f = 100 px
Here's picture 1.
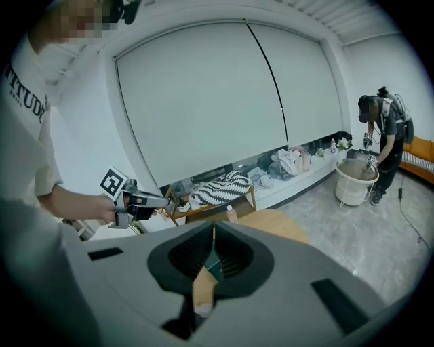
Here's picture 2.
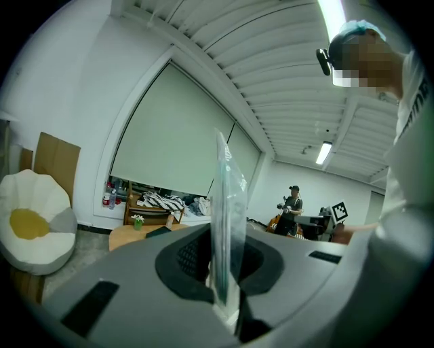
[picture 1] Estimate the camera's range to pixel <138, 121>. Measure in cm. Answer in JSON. {"value_cm": 90.1}
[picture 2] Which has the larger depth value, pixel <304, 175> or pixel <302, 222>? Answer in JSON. {"value": "pixel <304, 175>"}
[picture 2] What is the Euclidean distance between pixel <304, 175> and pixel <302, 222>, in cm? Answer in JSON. {"value_cm": 418.1}
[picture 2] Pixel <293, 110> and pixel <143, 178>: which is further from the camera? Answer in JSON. {"value": "pixel <293, 110>"}
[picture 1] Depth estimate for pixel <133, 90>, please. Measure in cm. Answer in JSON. {"value_cm": 76.7}
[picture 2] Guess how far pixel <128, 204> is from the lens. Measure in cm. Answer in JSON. {"value_cm": 80.3}
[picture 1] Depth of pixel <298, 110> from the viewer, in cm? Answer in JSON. {"value_cm": 101.7}
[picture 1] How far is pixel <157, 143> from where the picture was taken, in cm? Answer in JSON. {"value_cm": 100.8}
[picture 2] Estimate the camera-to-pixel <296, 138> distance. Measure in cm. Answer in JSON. {"value_cm": 235.9}
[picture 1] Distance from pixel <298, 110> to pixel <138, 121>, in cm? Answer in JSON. {"value_cm": 196.5}
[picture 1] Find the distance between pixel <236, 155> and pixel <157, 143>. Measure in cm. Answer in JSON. {"value_cm": 88.0}
